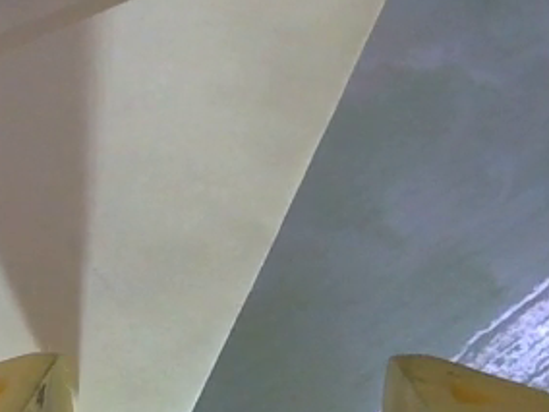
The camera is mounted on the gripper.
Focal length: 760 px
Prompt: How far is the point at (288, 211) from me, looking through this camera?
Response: 13.0 cm.

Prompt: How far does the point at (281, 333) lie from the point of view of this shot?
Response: 13.0 cm.

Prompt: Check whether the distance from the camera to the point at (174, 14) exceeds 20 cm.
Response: No.

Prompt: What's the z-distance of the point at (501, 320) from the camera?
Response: 13.6 cm.

